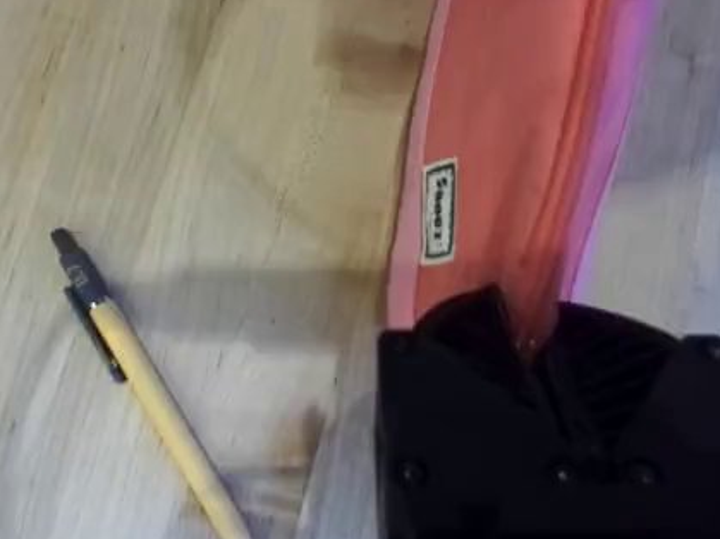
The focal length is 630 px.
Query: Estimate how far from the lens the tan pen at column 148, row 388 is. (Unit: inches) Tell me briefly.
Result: Looks like 9.6 in.
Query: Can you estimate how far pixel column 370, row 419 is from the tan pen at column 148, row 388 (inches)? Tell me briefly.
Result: Approximately 3.5 in.
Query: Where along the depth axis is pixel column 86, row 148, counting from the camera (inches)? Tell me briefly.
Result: About 10.3 in from the camera.
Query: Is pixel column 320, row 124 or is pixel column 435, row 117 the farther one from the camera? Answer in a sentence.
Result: The farther one is pixel column 320, row 124.
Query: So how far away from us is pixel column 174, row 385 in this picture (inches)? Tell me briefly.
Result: Maybe 9.9 in.
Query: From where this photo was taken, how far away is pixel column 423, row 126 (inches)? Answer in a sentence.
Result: The depth is 9.2 in.
